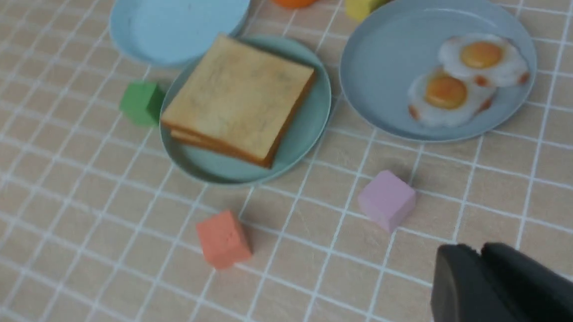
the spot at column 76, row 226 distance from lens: 47.7 centimeters
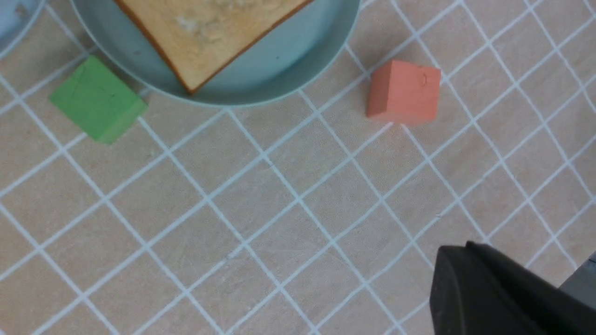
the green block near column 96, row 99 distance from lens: 24.1 centimeters
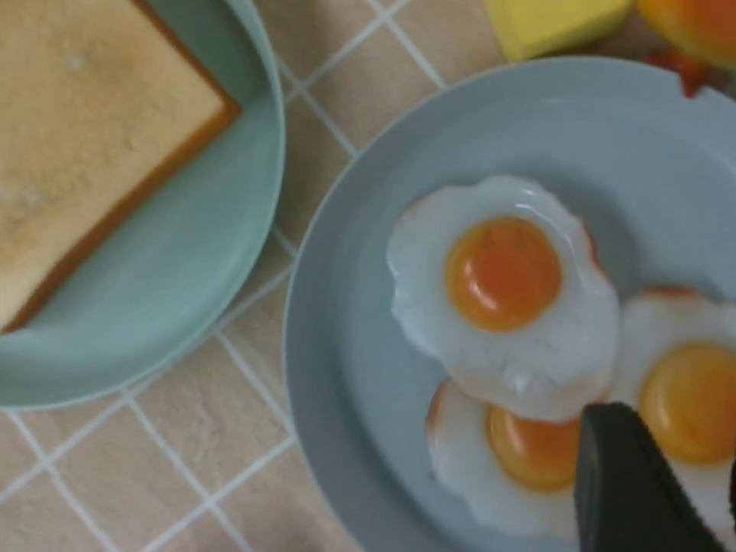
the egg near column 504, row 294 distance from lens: 22.6 centimeters
